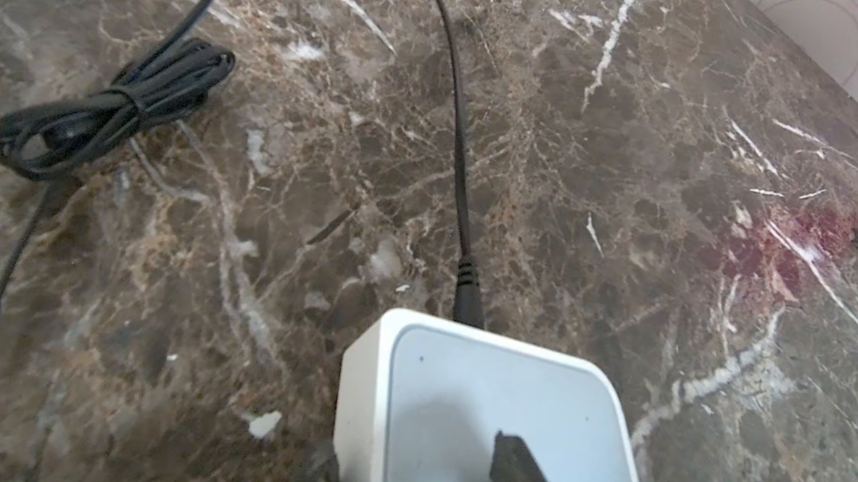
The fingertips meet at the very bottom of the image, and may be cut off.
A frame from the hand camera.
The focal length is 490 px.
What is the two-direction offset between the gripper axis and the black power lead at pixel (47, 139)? left by 3.3 inches and up by 1.9 inches
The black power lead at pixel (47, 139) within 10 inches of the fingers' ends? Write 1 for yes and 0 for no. 1
